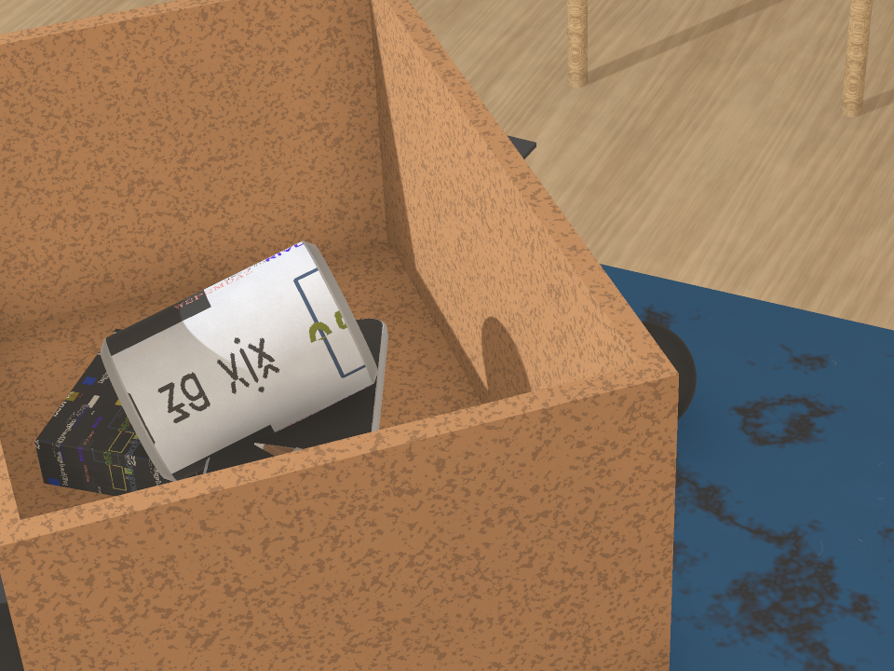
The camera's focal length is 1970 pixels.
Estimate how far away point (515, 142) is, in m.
1.212
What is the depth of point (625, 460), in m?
0.764
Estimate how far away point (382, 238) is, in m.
1.126
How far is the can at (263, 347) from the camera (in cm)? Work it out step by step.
Real span: about 10.9 cm
Endpoints: (127, 416), (348, 306)
Span in pixels = sqrt((348 - 127)^2 + (416 - 306)^2) = 247 px
Distance from the camera = focal length * real span / span in pixels = 1970 * 10.9 / 247 = 86.9 cm
